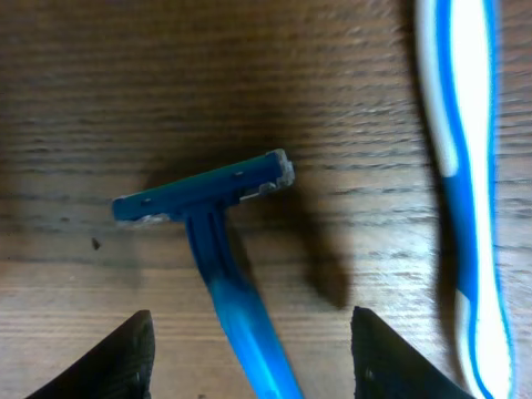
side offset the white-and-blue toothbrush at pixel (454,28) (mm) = right by 41
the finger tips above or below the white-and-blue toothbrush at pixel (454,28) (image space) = below
